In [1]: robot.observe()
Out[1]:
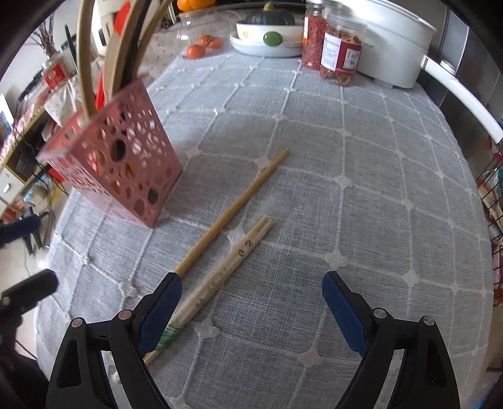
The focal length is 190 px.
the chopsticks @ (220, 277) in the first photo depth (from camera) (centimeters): 12.2
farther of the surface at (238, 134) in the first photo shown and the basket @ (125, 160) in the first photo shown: surface at (238, 134) in the first photo shown
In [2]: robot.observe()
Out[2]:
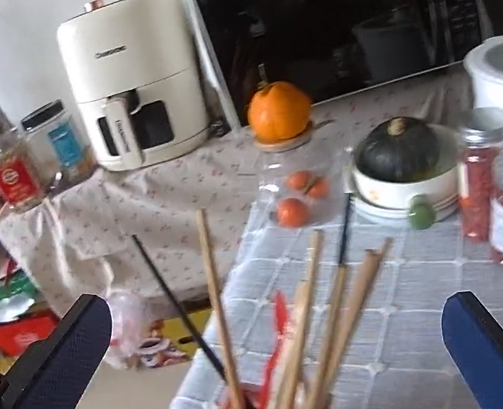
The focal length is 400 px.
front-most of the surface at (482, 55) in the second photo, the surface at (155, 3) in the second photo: surface at (482, 55) in the second photo
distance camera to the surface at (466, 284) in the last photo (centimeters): 36.8
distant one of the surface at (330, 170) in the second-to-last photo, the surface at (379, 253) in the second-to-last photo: surface at (330, 170) in the second-to-last photo
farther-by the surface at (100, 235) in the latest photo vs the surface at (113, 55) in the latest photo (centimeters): 11.5
